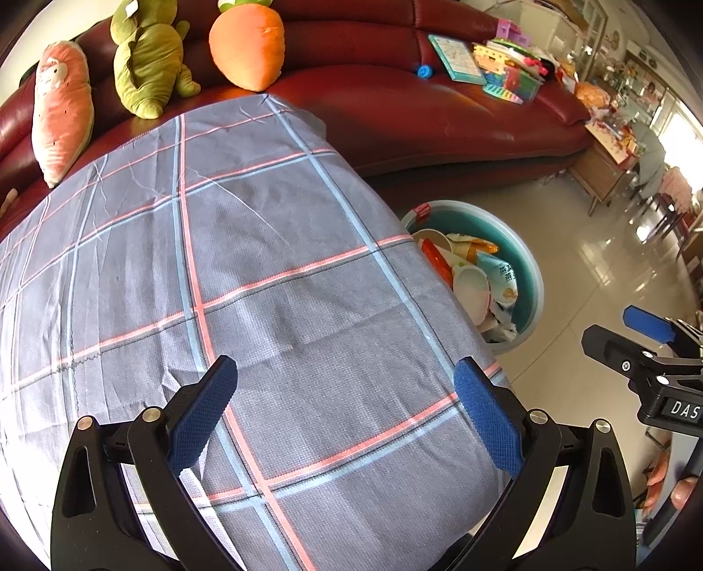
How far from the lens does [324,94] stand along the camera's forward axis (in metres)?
0.559

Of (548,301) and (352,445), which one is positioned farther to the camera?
(548,301)

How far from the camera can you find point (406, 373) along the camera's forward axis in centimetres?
19.2

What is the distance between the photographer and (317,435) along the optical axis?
6.46 inches

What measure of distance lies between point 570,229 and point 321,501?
162.6 centimetres

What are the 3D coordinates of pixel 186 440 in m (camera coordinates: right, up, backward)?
(-0.047, -0.047, -0.061)

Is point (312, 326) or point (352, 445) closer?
point (352, 445)

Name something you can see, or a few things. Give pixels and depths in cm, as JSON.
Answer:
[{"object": "checked cloth", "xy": [246, 281], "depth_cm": 21.8}]

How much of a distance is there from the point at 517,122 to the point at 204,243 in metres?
1.076

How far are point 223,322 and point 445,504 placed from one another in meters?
0.224

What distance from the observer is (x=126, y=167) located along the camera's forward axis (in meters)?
0.300

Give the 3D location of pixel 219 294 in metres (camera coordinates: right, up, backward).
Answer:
(-0.104, -0.008, -0.211)

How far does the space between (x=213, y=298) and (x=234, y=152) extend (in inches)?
8.65

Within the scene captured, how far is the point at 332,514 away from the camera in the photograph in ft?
0.443

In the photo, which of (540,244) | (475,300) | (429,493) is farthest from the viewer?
(540,244)

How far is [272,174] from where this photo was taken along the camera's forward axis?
0.288 m

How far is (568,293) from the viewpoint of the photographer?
2.815 ft

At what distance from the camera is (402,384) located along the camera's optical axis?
0.187 metres
